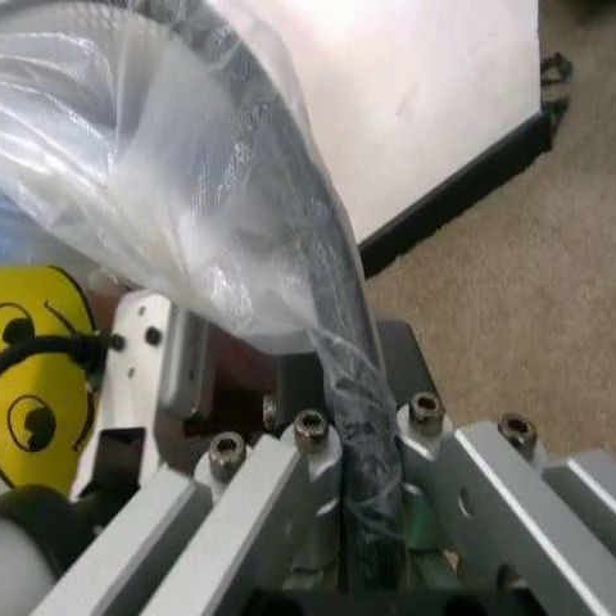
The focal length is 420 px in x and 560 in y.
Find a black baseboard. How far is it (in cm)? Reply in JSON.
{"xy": [528, 141], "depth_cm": 55.2}
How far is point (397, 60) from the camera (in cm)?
46.2
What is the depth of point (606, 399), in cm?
39.1
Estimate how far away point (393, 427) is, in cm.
9.2
